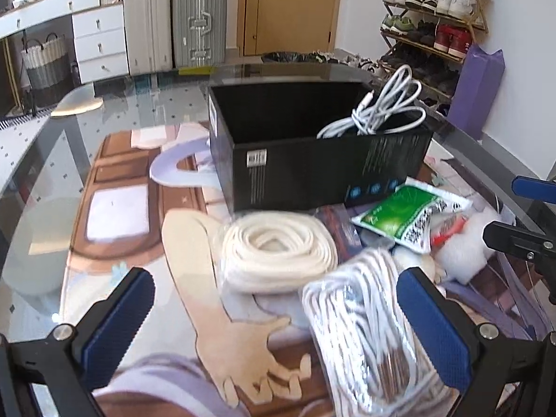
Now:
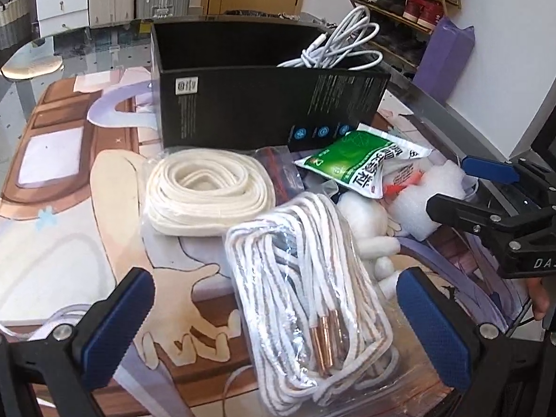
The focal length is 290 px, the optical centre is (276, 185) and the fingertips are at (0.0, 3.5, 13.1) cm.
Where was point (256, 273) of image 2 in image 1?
[330, 322]
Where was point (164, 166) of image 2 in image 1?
[237, 230]
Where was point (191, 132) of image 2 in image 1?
[260, 197]
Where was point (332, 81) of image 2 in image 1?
[383, 144]
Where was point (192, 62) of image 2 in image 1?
[256, 129]
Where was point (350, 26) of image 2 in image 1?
[396, 87]
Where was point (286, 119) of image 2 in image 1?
[343, 181]
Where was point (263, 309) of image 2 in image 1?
[338, 352]
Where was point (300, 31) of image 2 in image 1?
[346, 87]
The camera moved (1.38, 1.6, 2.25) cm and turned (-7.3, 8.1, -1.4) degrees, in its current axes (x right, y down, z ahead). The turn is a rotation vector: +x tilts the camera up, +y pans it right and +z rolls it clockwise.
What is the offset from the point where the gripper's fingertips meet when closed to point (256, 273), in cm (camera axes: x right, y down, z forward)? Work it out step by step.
Same point in image 1: (330, 322)
Lens distortion: too large to triangulate
Depth ~ 12.2 cm
Right of the camera = (x - centre x) * depth / focal length = (256 - 276) * 12.2 / 290 = -0.8 cm
Down from the camera = (y - centre y) * depth / focal length = (273 - 185) * 12.2 / 290 = 3.7 cm
From the fingertips = (right, down, depth) - fingertips = (-0.8, 3.7, 12.2) - (0.0, 3.5, 13.1) = (-0.8, 0.2, -0.9) cm
Between the fingers? yes
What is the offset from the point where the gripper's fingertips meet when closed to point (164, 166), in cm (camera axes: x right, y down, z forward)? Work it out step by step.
Same point in image 1: (237, 230)
Lens distortion: too large to triangulate
Depth ~ 15.9 cm
Right of the camera ~ -6.5 cm
Down from the camera ~ -1.1 cm
From the fingertips = (right, down, depth) - fingertips = (-6.5, -1.1, 15.9) - (0.0, 3.5, 13.1) = (-6.5, -4.6, 2.8) cm
Between the fingers? no
